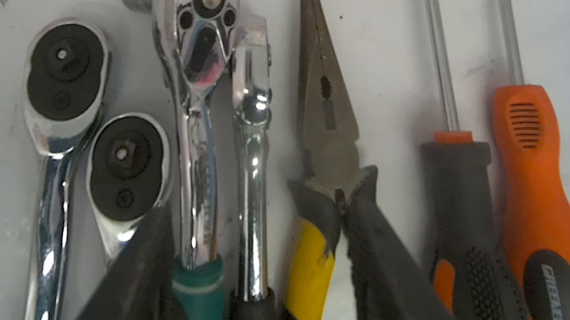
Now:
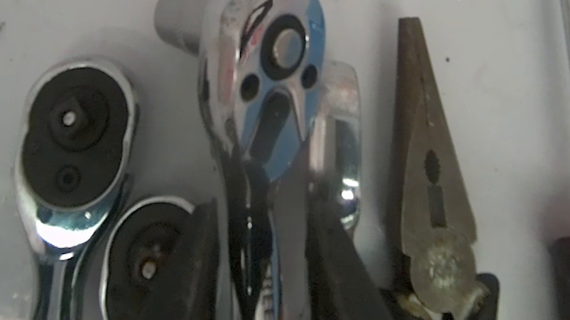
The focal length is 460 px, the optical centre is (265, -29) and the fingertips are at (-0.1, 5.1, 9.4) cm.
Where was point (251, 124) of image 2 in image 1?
[187, 48]
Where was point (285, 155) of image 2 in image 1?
[213, 70]
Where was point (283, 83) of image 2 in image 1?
[210, 20]
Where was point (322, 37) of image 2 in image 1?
out of view
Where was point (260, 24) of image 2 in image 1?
out of view
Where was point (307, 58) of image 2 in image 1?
[227, 4]
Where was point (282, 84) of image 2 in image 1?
[209, 21]
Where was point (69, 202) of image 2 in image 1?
[63, 117]
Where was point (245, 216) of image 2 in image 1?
[186, 114]
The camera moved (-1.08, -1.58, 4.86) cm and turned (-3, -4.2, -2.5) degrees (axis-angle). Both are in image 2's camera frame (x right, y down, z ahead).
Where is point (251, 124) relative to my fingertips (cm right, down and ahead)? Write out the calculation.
Same point in image 1: (187, 48)
Lens distortion: small
With the camera's turn undone = (187, 48) rotated by (3, 4.2, 2.5) degrees = (219, 20)
Shift in y = 20 - 124 = -104 px
Pixels from centre = 20 - (-29) = 49 px
Depth = (focal length × move down - pixels from centre × move ahead) / shift = (460 × (-1.58) - 49 × 4.86) / (-104) = (-726.8 - 238.14) / (-104) = -964.94 / (-104) = 9.3 cm
Right of the camera ≈ -0.3 cm
Down from the camera ≈ 2.9 cm
From the fingertips = (right, down, depth) - fingertips = (-0.3, 2.9, 9.3) - (-0.1, 5.1, 9.4) = (-0.2, -2.2, -0.1) cm
If I closed now, would that point be between the fingertips? no
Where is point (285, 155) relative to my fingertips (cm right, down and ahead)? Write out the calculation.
Same point in image 1: (213, 70)
Lens distortion: small
With the camera's turn undone = (213, 70) rotated by (3, 4.2, 2.5) degrees = (244, 43)
Shift in y = 43 - 155 = -112 px
Pixels from centre = 43 - (-29) = 72 px
Depth = (focal length × move down - pixels from centre × move ahead) / shift = (460 × (-1.58) - 72 × 4.86) / (-112) = (-726.8 - 349.92) / (-112) = -1076.72 / (-112) = 9.6 cm
Right of the camera ≈ 0.4 cm
Down from the camera ≈ 3.6 cm
From the fingertips = (right, down, depth) - fingertips = (0.4, 3.6, 9.6) - (-0.1, 5.1, 9.4) = (0.5, -1.5, 0.2) cm
If I closed now, would that point be between the fingertips? maybe
